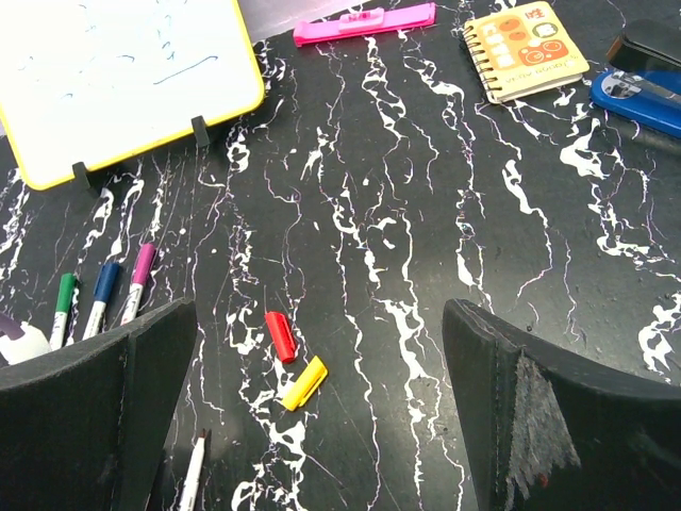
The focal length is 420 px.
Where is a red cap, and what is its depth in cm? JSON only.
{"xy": [279, 335], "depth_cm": 32.4}
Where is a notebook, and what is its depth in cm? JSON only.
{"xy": [527, 48], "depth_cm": 37.2}
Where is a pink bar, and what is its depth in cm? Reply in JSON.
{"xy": [364, 21], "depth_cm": 45.4}
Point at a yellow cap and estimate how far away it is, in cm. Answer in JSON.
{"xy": [303, 384], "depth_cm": 30.2}
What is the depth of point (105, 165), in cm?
45.5
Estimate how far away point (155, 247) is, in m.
0.416
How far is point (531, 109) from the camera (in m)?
0.357
